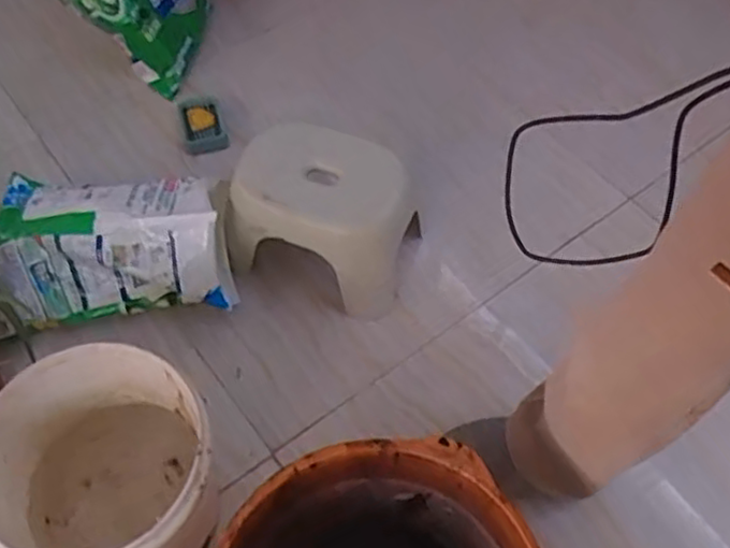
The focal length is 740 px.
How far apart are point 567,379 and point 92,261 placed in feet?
2.499

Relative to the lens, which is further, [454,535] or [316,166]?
[316,166]

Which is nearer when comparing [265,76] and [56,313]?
[56,313]

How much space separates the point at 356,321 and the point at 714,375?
62.2cm

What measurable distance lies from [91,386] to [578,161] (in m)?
0.937

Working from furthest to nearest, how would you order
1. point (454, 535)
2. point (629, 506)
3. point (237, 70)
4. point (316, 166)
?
point (237, 70) → point (316, 166) → point (629, 506) → point (454, 535)

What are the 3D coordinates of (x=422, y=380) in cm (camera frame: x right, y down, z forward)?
(9.2, 17.1, 118.5)

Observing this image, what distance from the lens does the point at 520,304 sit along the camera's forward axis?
123.8cm

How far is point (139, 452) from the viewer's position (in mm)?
1087

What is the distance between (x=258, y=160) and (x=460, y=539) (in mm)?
631

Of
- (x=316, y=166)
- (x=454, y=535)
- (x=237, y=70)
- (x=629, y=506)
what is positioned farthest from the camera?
(x=237, y=70)

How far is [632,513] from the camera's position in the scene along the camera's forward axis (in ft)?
3.486

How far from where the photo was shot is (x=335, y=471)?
0.861 m

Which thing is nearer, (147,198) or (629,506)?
(629,506)

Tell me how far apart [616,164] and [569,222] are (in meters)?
0.150

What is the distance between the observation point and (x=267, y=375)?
1187 millimetres

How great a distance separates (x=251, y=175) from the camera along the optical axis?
1144 mm

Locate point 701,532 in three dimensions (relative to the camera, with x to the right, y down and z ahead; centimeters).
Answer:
(47.5, 36.4, 104.6)

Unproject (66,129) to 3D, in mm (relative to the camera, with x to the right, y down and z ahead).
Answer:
(-591, -285, 1461)

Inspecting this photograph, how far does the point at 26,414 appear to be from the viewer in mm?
915

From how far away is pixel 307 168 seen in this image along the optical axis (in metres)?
1.171

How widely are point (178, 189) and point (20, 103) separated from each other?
581 mm

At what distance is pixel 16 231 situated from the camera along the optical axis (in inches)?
45.18
